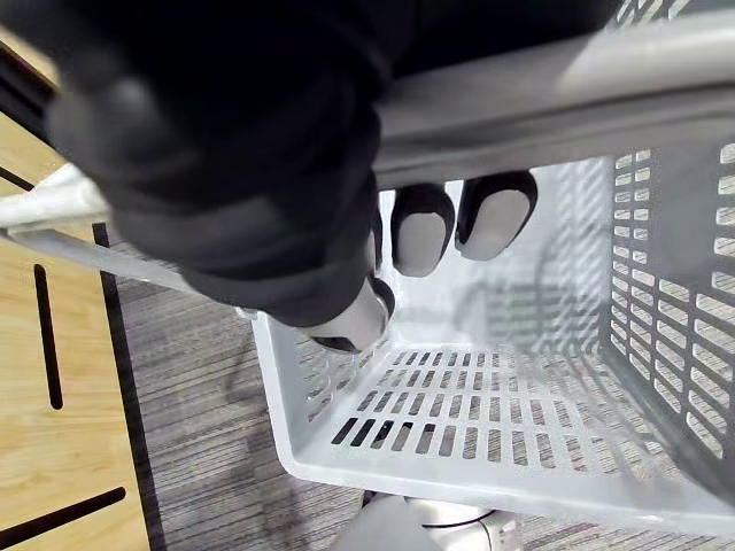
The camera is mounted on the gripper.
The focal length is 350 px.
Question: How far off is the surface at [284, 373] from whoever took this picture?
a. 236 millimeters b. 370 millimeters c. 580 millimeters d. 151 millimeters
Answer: a. 236 millimeters

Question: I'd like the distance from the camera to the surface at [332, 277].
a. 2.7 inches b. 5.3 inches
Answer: a. 2.7 inches

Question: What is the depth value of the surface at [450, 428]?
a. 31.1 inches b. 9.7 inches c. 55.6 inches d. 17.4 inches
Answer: b. 9.7 inches

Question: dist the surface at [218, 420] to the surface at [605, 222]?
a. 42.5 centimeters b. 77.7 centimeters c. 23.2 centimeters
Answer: b. 77.7 centimeters

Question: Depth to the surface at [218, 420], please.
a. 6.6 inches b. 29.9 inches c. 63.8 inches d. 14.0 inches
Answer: b. 29.9 inches

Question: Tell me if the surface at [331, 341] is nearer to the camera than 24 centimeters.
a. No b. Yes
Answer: b. Yes

